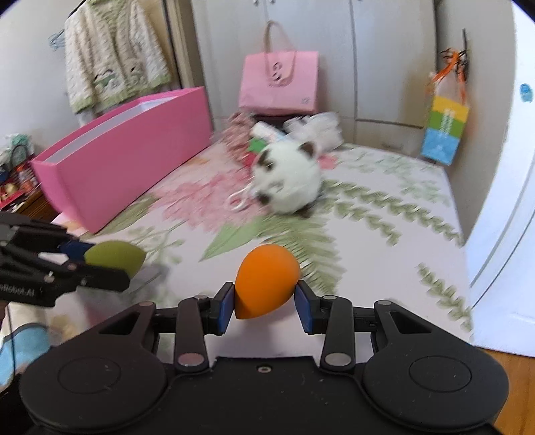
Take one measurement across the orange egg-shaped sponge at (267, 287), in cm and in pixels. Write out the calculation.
Actual span ≈ 3.9 cm
Opposite edges: (267, 245), (267, 313)
Span in the image = 313 - 245 = 68 px
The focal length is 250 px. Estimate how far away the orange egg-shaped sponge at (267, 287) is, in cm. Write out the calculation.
Depth = focal length * actual span / span in the image = 250 * 3.9 / 68 = 14.3 cm
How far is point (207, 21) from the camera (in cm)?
82.4
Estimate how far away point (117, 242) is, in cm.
18.7
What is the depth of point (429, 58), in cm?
65.3
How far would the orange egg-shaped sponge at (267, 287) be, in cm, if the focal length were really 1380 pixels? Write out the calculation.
Depth = focal length * actual span / span in the image = 1380 * 3.9 / 68 = 79.1 cm
